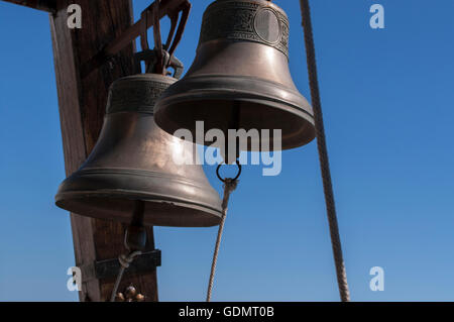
How long would the metal bracket be if I held it up to a ruler?
=> 0.20 meters
is the smaller bronze bell seen at (x=140, y=167) over 0.6 meters wide
=> No
Planning a pinch grasp on the rope seen at (x=225, y=203): how wide is it?
=> 0.01 meters
Is the metal bracket farther from the camera than the smaller bronze bell seen at (x=140, y=167), or is it the other way around?
=> The metal bracket
